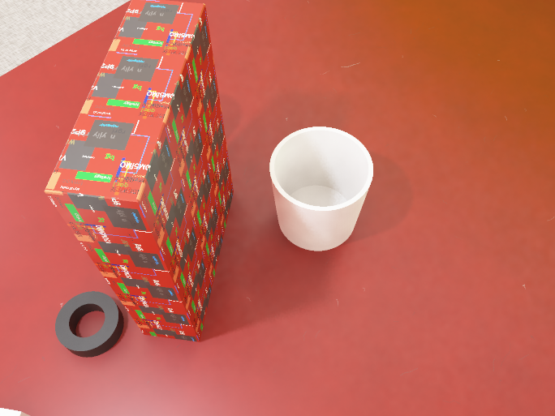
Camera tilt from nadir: 32 degrees
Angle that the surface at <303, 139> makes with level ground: 86 degrees
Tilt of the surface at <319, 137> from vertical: 4 degrees
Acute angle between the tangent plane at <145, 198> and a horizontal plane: 90 degrees
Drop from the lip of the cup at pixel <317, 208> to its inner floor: 8.7 centimeters
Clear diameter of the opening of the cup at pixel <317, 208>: 8.7 centimeters
